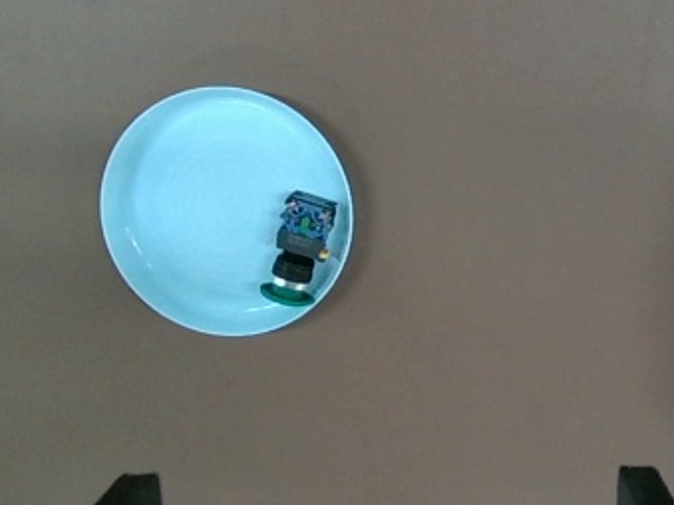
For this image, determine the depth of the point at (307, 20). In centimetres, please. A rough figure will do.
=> 54 cm
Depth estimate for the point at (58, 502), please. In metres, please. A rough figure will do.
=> 0.68 m
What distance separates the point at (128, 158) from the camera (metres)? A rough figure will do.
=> 0.58 m
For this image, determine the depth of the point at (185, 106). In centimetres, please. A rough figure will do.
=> 57 cm
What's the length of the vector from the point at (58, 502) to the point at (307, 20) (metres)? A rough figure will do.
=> 0.44 m
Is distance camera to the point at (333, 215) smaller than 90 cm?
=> Yes
